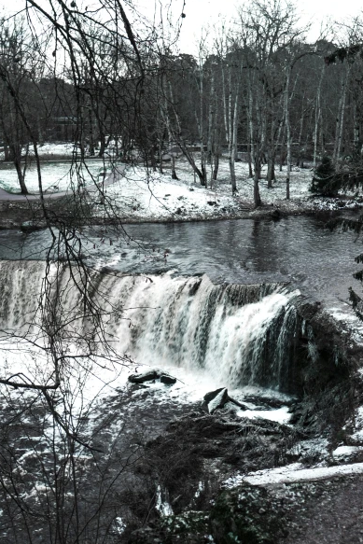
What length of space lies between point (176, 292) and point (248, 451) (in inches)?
230

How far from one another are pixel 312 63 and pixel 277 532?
41134 millimetres

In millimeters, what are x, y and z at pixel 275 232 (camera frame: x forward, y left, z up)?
(21376, -3855, 1598)

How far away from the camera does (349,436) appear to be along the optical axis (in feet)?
25.9

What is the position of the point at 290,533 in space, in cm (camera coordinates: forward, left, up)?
(490, -104, -249)

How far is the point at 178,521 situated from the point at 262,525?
88 centimetres

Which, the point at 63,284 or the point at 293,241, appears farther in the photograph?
the point at 293,241

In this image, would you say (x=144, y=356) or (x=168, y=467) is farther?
(x=144, y=356)

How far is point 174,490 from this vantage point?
8082mm

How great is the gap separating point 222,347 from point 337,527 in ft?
25.8

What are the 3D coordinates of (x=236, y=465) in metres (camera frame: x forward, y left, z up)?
(8.78, -0.93, -3.28)

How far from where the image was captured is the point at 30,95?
3.72 metres

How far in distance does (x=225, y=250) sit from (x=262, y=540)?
45.9 ft

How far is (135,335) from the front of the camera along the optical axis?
14214 mm

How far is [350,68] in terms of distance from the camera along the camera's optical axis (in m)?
28.6

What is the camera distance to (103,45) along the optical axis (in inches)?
119

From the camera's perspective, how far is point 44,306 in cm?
334

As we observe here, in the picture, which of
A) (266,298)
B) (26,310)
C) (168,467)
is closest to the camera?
(168,467)

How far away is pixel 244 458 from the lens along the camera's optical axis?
29.3 feet

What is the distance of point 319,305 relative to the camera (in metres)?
12.1

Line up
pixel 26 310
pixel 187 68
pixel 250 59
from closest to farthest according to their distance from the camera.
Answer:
pixel 187 68 < pixel 26 310 < pixel 250 59

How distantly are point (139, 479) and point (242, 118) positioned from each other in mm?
35430

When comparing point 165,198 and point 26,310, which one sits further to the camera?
point 165,198
